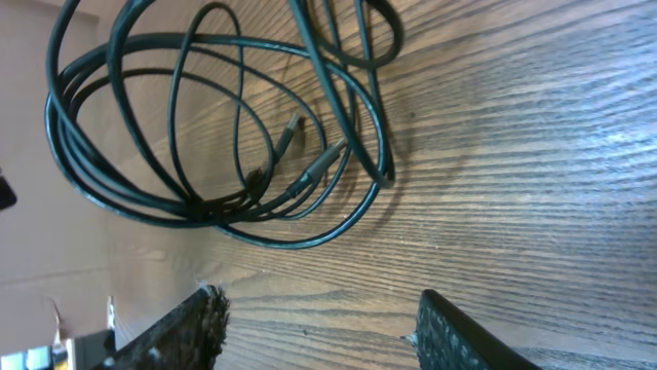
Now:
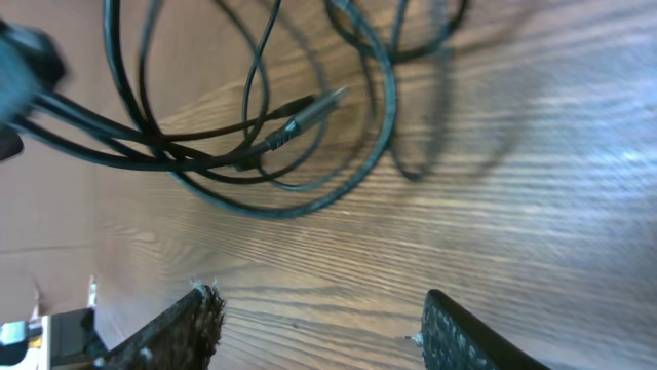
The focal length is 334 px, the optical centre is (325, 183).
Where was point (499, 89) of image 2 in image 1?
[482, 82]
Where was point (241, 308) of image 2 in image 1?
[252, 319]
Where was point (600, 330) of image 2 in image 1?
[602, 315]
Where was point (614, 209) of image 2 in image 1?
[605, 192]
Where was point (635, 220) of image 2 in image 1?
[627, 201]
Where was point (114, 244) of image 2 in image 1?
[127, 264]
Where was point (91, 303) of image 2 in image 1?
[111, 324]
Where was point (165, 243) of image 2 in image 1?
[175, 259]
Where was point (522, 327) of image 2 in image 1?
[525, 317]
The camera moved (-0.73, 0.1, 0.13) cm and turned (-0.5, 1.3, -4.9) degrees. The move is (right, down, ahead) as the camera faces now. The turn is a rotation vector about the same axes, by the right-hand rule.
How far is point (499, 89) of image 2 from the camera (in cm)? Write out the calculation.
Same point in image 1: (482, 82)
Lens distortion: small
Corrected for the turn = (482, 82) rotated by (0.5, -1.3, 4.9) degrees = (481, 93)
Disparity in x = 481 - 499 = -18 px
Pixels from centre = 481 - 325 = 156 px
Depth = (focal length * move right - pixels from centre * move ahead) / disparity = (334 * (-0.73) - 156 * 0.13) / (-18) = (-243.82 - 20.28) / (-18) = -264.1 / (-18) = 14.7 cm
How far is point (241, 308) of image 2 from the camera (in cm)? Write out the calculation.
Same point in image 1: (252, 319)
Lens distortion: small
Corrected for the turn = (252, 319) rotated by (0.5, -1.3, 4.9) degrees = (233, 309)
Disparity in x = 233 - 241 = -8 px, too small to triangulate
Estimated depth: about 29.6 cm
